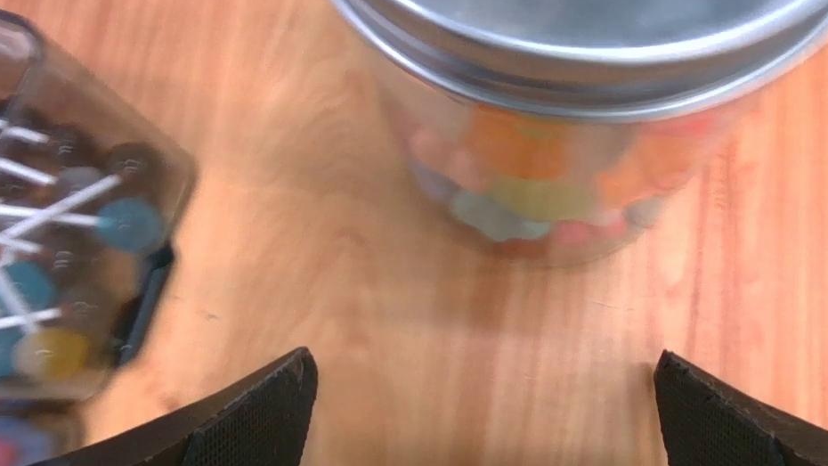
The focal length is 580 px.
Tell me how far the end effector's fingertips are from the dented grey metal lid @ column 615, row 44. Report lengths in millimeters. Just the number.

94

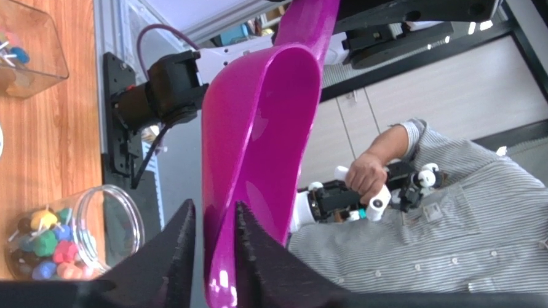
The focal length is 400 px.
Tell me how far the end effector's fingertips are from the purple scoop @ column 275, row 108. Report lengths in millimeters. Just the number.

60

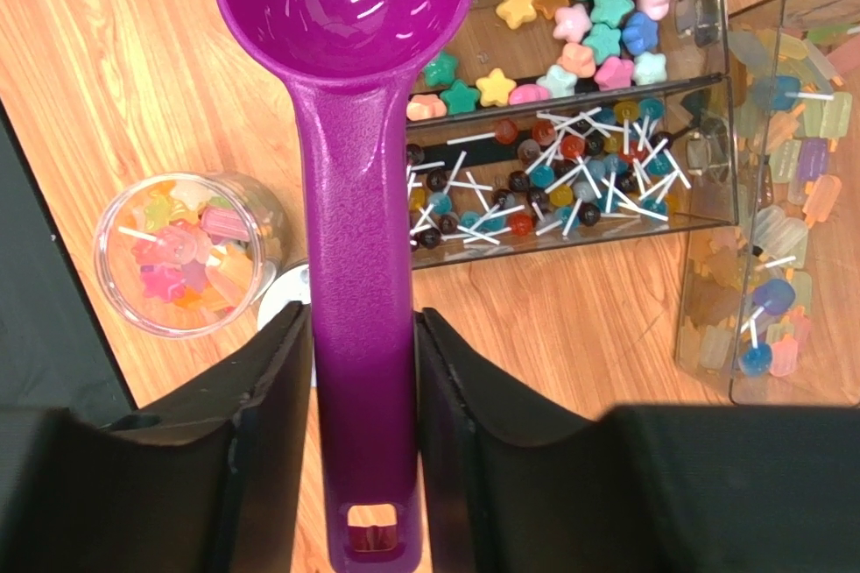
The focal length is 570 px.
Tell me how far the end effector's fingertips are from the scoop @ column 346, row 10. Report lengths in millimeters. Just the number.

75

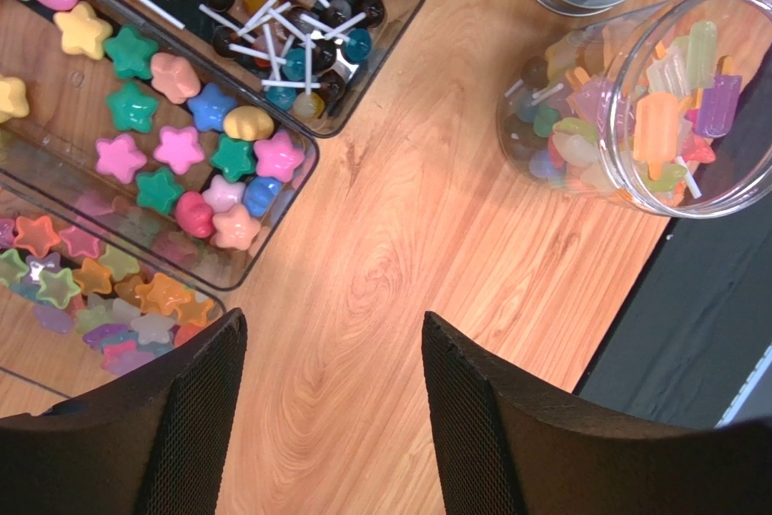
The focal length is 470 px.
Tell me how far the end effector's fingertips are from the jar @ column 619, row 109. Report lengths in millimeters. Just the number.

141

